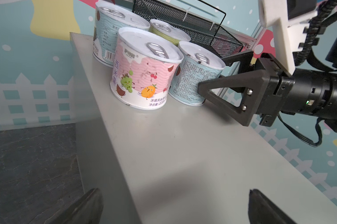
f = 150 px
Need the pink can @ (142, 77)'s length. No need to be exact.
Approx. 9 cm.
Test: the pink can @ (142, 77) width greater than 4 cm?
Yes.
